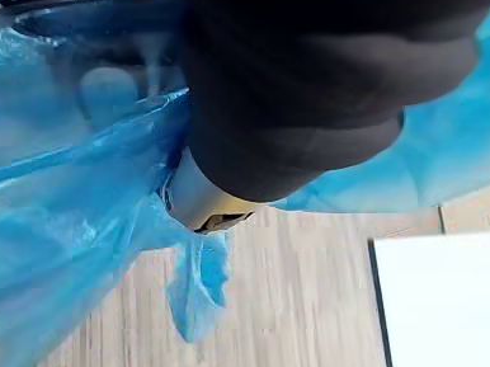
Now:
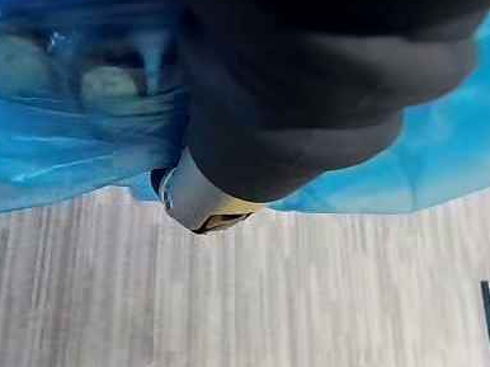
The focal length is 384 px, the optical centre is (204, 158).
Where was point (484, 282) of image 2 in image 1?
[369, 239]
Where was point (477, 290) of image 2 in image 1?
[364, 247]
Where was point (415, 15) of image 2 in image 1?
on the gripper
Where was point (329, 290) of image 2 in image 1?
[235, 268]
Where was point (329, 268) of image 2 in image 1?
[235, 247]
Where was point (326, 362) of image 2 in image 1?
[233, 341]
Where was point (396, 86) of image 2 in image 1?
on the gripper
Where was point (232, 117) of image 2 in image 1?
on the gripper
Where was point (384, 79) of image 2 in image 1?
on the gripper
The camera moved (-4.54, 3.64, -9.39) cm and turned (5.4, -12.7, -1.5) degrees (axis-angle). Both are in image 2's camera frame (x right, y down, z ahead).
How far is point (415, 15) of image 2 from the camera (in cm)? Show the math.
Match in image 1: it moves with the camera, so can't triangulate
Depth by eye ≈ 6.6 cm
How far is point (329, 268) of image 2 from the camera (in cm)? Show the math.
Match in image 1: (235, 247)
Lens distortion: small
Without the rotation = (235, 247) rotated by (-5.4, 12.7, 1.5) degrees = (323, 293)
Shift in y = 293 - 268 = 25 px
Pixels from centre = 293 - 158 = 135 px
Depth = (focal length · move down - pixels from centre · move ahead) / shift = (384 · 3.64 - 135 · (-9.39)) / 25 = (1397.76 - (-1267.65)) / 25 = 2665.41 / 25 = 106.6 cm
